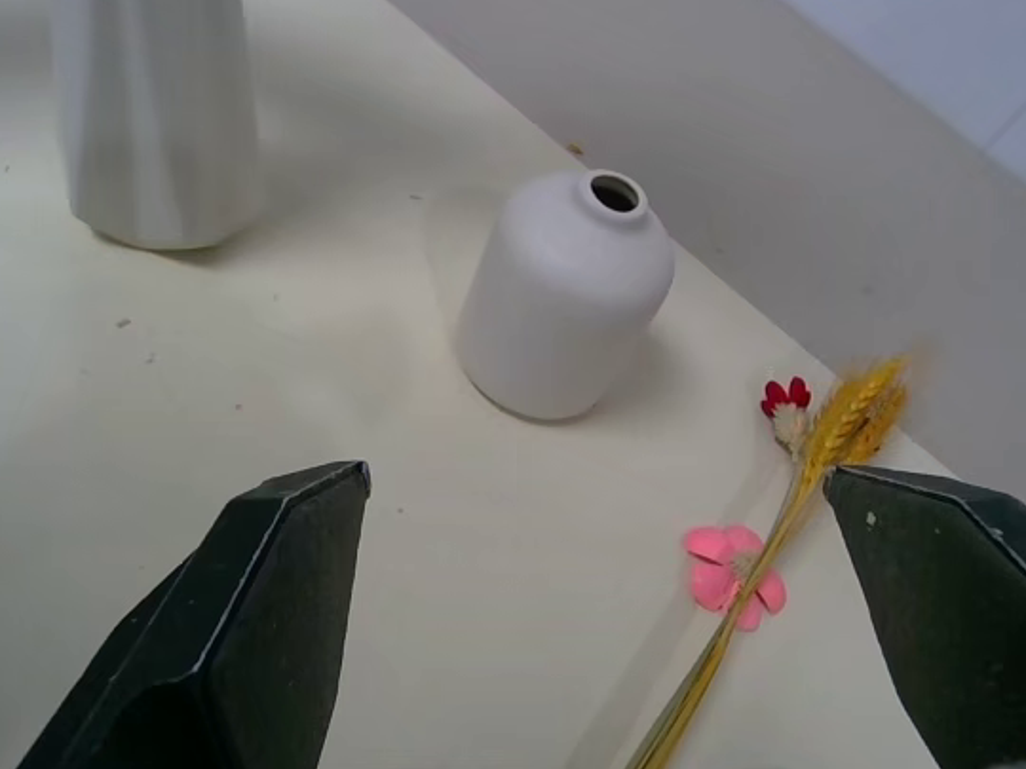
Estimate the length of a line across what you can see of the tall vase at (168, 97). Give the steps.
Physical span ≈ 6.3 cm
Edges: (60, 108), (251, 90)
Apparent span = √((251 - 60)² + (108 - 90)²) = 192 px
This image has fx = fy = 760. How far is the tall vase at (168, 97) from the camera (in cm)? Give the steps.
Distance from the camera = focal length × physical span / apparent span = 760 × 6.3 / 192 = 24.9 cm
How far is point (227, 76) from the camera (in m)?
0.262
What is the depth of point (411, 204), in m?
0.365
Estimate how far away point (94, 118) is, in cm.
25.7
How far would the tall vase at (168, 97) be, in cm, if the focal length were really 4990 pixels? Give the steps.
Distance from the camera = focal length × physical span / apparent span = 4990 × 6.3 / 192 = 163.7 cm
